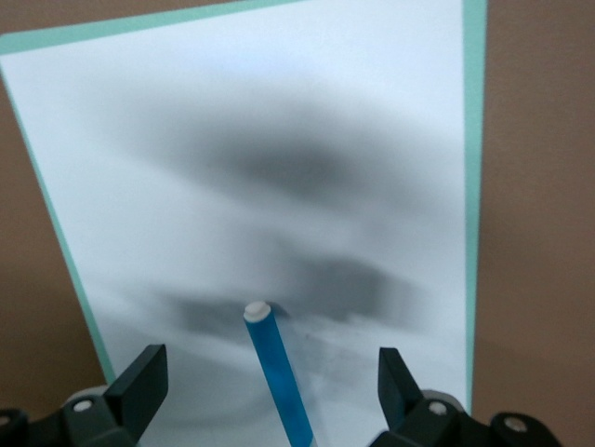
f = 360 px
The gripper tips — how far from the blue marker located at (275, 372)? In m, please.
The separation between the fingertips and the blue marker located at (275, 372) measures 0.040 m.

